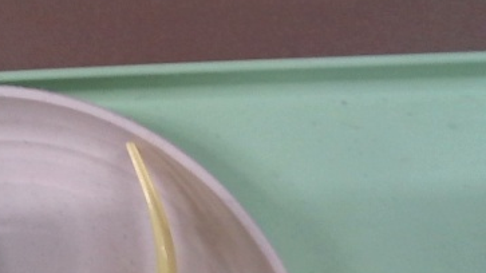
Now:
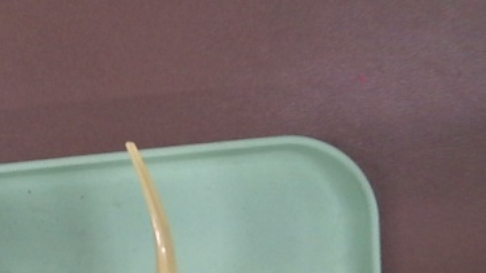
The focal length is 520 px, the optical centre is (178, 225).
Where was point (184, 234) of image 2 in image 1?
out of view
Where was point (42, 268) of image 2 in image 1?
[351, 197]
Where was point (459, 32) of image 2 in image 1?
out of view
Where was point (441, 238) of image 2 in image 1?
out of view
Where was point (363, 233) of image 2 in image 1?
out of view
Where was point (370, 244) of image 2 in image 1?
out of view
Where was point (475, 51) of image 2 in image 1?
out of view
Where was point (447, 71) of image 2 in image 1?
out of view
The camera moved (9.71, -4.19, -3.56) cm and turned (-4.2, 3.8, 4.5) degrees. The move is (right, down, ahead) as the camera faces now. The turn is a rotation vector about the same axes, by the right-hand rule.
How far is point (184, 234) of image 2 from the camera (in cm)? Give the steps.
In image 1: out of view, so can't triangulate
Depth ≈ 20.2 cm
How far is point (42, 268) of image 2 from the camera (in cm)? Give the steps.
In image 1: (351, 197)
Lens distortion: small
Corrected for the turn = (351, 197) rotated by (4.2, -3.8, -4.5) degrees = (310, 147)
Shift in x = 310 - 42 = 268 px
Pixels from centre = 310 - 178 = 132 px
Depth = (focal length * move right - pixels from centre * move ahead) / shift = (520 * 9.71 - 132 * (-3.56)) / 268 = (5049.2 - (-469.92)) / 268 = 5519.12 / 268 = 20.6 cm
